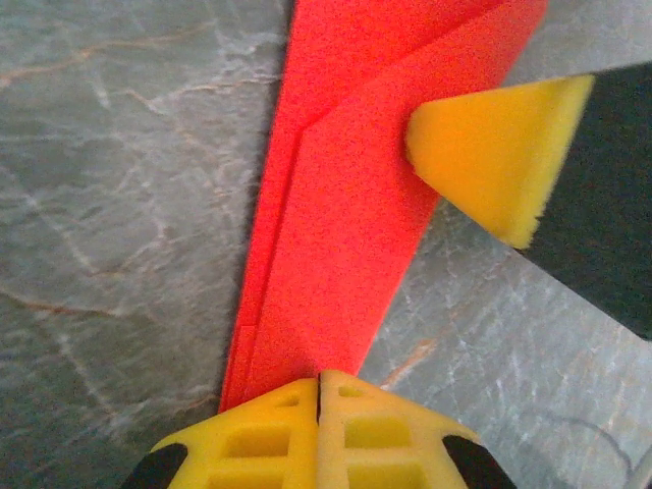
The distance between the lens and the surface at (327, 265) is 9.1 centimetres.
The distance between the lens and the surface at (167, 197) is 7.0 centimetres.
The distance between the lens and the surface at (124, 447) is 7.1 centimetres.
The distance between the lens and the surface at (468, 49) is 11.3 centimetres.
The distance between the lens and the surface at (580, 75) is 7.1 centimetres.
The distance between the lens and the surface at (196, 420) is 7.9 centimetres.
